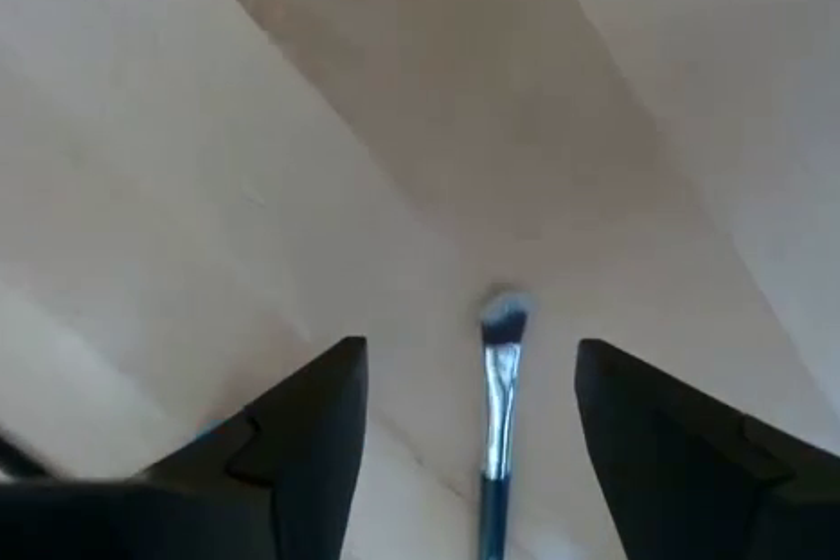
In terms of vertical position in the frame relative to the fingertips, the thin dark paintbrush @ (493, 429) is further down.
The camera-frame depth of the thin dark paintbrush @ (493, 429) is 15.0 cm.
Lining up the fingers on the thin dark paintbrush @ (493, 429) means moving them 0.7 cm right and 3.7 cm down.
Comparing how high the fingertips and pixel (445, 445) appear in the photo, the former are higher.
